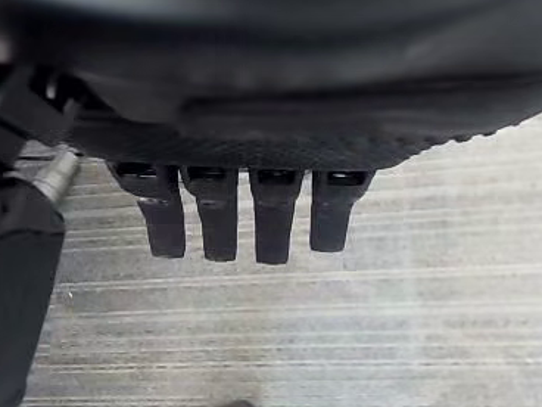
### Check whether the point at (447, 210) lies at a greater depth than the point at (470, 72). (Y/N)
Y

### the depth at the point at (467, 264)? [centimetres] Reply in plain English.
It's about 52.9 cm away.

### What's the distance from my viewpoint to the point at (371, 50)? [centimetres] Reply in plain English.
6.0 cm from the camera.

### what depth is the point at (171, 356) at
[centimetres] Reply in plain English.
54.2 cm, roughly.

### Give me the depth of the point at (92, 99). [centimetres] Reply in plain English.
Roughly 7.3 cm from the viewpoint.

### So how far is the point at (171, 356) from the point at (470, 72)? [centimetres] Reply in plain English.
54.1 cm or so.

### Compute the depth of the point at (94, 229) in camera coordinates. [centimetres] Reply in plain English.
It's about 59.9 cm away.

